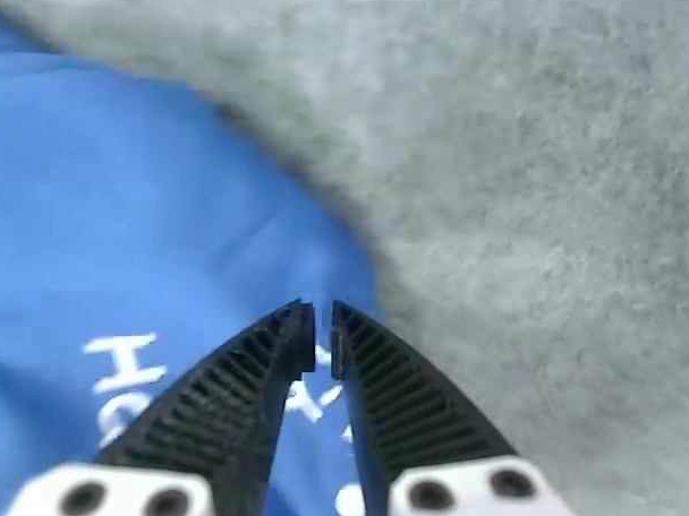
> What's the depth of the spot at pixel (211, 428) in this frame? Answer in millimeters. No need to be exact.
88
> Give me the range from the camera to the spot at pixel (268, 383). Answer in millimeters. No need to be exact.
100
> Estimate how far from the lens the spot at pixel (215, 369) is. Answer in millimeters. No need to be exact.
100
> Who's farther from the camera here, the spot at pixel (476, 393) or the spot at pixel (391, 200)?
spot at pixel (476, 393)
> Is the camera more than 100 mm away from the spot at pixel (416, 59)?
yes
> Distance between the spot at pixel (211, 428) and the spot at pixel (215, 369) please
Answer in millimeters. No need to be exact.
14
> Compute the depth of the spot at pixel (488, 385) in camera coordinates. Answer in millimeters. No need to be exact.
170
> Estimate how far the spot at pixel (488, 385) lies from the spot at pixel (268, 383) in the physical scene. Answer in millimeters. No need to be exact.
95
